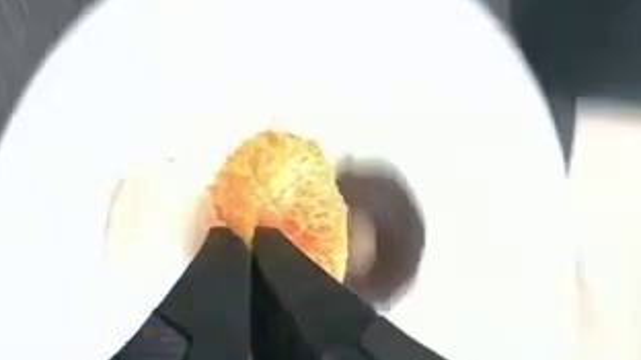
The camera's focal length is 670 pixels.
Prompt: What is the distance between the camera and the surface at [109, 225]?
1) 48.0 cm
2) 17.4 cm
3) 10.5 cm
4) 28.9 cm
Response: 2

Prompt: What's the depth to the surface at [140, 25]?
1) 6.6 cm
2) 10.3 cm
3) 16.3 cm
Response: 3

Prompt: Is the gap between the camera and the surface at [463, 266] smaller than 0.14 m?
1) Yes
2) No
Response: 2

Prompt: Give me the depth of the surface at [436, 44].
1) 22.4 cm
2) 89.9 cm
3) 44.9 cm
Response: 1

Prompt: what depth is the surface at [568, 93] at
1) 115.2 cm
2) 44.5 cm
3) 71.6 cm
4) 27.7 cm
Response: 4

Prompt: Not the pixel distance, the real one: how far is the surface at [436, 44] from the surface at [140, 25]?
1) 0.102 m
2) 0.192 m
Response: 1

